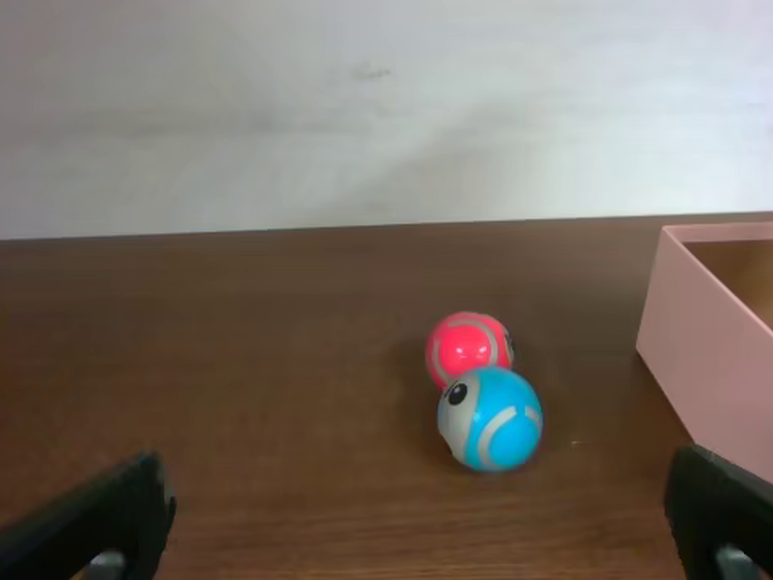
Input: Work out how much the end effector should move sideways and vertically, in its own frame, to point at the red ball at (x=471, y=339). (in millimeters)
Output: 30 millimeters to the right, 101 millimeters down
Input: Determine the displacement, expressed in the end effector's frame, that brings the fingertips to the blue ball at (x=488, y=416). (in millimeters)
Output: 35 millimeters to the right, 108 millimeters down, 147 millimeters forward
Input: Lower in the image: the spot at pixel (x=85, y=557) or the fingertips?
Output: The spot at pixel (x=85, y=557)
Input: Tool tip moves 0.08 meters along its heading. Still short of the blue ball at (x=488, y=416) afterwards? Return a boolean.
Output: True
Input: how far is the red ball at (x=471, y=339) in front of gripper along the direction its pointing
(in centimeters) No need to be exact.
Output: 21 centimeters
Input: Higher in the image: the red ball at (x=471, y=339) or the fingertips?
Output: The red ball at (x=471, y=339)
